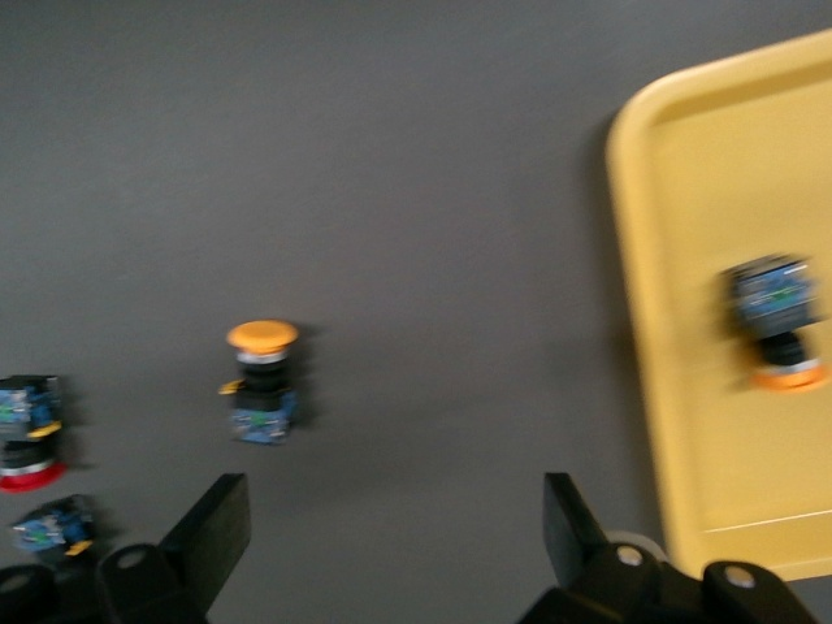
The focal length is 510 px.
Q1. The yellow-capped button at (x=258, y=337), length end to end?
A1. About 4.3 cm.

Q2. Guess how far the yellow-capped button at (x=258, y=337) is from the lens.
A2. About 31.8 cm.

Q3. What's the depth to the yellow tray?
A3. About 29.0 cm.

